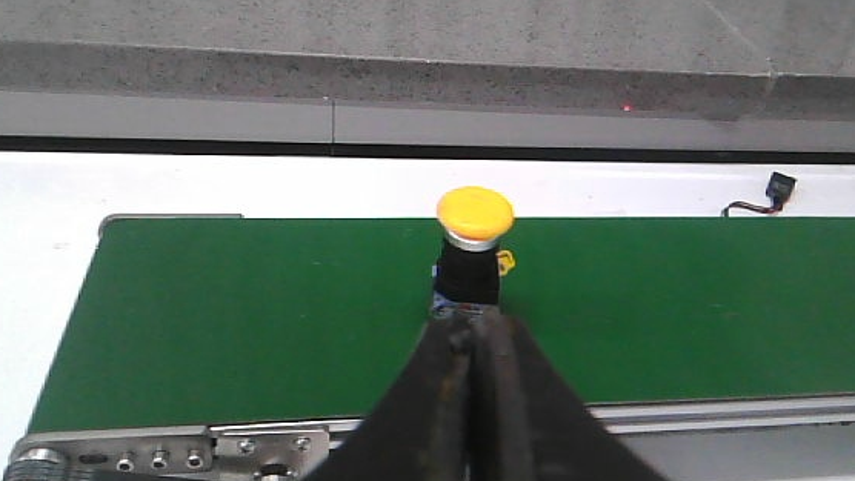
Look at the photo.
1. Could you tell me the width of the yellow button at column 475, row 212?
about 36 millimeters
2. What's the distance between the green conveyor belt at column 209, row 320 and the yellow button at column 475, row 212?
about 150 millimeters
